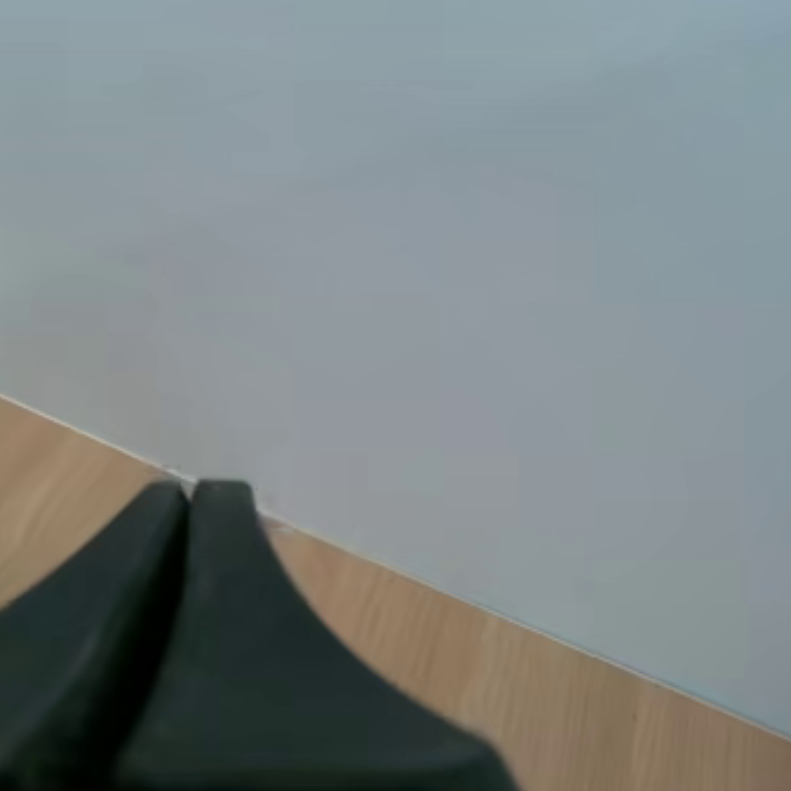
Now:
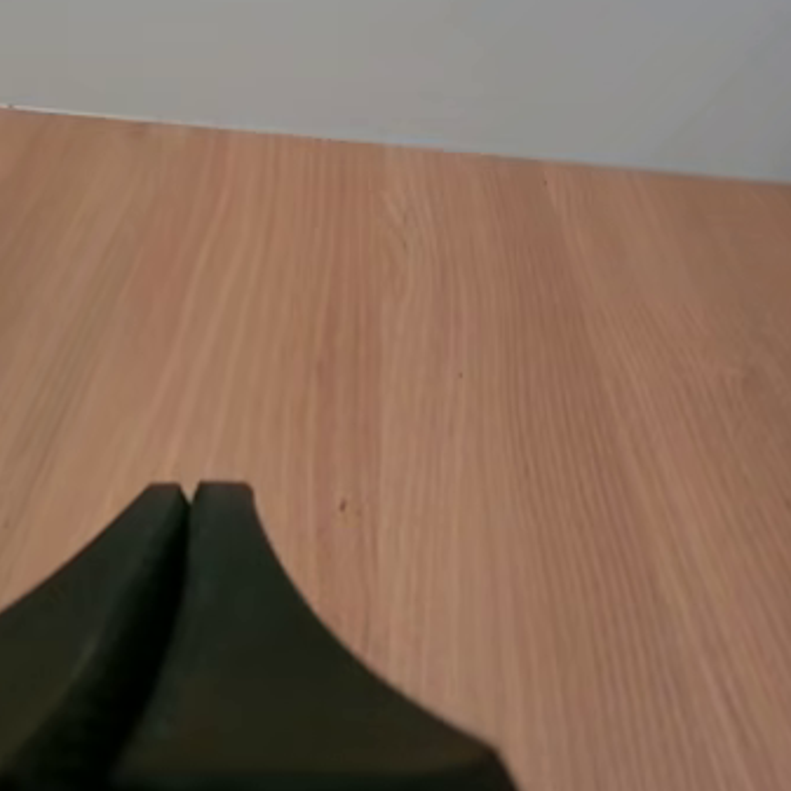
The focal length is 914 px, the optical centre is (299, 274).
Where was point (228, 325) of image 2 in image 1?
out of view
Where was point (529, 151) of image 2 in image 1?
[630, 667]
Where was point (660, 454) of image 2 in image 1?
out of view
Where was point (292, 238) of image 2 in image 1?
hidden
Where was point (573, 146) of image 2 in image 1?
[676, 680]
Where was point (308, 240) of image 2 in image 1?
hidden
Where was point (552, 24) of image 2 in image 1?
[674, 582]
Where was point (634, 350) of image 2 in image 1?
out of view
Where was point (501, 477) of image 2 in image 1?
out of view
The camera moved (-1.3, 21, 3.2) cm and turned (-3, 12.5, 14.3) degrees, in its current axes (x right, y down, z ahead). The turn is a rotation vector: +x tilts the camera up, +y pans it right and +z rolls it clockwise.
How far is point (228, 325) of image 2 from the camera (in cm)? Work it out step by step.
In image 1: out of view, so can't triangulate
Depth by eye ≈ 35.1 cm
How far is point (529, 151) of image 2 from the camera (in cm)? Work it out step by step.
In image 1: (630, 667)
Lens distortion: small
Without the rotation = (630, 667) rotated by (3, -12.5, -14.3) degrees = (489, 528)
Shift in y = 528 - 151 = 377 px
Pixels from centre = 528 - 274 = 254 px
Depth = (focal length · move down - pixels from centre · move ahead) / shift = (914 · 21 - 254 · 3.2) / 377 = (19194 - 812.8) / 377 = 18381.2 / 377 = 48.8 cm
